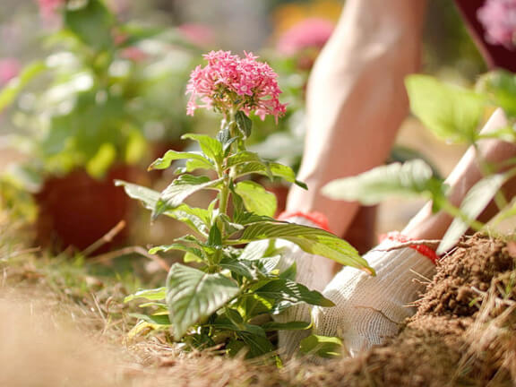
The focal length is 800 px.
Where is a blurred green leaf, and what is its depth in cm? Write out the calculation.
Location: (384, 184)
Endpoints: (322, 192), (433, 176)
Size in pixels = √((433 − 322)² + (192 − 176)²) = 112 px
Real size ≈ 10.2 cm
Depth = focal length × real size ÷ size in pixels = 800 × 10.2 ÷ 112 = 72.9 cm
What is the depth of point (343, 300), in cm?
91.4
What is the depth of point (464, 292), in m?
0.83
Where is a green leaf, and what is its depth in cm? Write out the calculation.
Location: (307, 241)
Endpoints: (246, 225), (374, 271)
Size in pixels = √((374 − 246)² + (271 − 225)²) = 136 px
Real size ≈ 14.4 cm
Depth = focal length × real size ÷ size in pixels = 800 × 14.4 ÷ 136 = 84.7 cm
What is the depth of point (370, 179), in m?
0.73
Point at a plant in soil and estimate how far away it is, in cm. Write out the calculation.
Location: (230, 223)
Endpoints: (230, 54), (230, 352)
Size in pixels = 352 − 54 = 298 px
Real size ≈ 32.0 cm
Depth = focal length × real size ÷ size in pixels = 800 × 32.0 ÷ 298 = 85.9 cm
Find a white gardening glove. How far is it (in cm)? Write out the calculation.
Location: (306, 277)
Endpoints: (288, 357), (308, 219)
Size in pixels = √((308 − 288)² + (357 − 219)²) = 139 px
Real size ≈ 17.6 cm
Depth = focal length × real size ÷ size in pixels = 800 × 17.6 ÷ 139 = 101.3 cm
